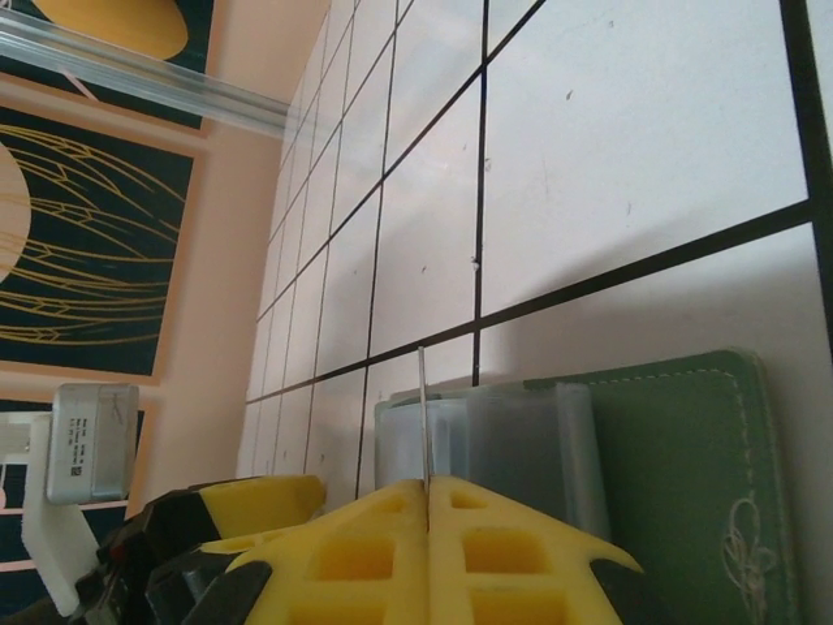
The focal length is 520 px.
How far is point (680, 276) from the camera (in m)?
0.100
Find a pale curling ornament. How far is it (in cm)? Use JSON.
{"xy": [745, 554], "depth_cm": 8.0}
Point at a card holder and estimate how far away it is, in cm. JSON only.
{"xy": [677, 483], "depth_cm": 9.2}
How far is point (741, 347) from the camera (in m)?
0.087
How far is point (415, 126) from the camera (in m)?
0.247
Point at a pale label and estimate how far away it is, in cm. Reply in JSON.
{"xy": [83, 443], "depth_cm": 17.8}
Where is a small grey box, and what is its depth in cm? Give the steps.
Location: (78, 486)
Opposite edges: (89, 502), (96, 384)
Span in pixels = √((96 − 89)² + (502 − 384)²) = 118 px
Real span ≈ 4.1 cm
Distance from the camera = focal length × real span / span in pixels = 520 × 4.1 / 118 = 18.1 cm
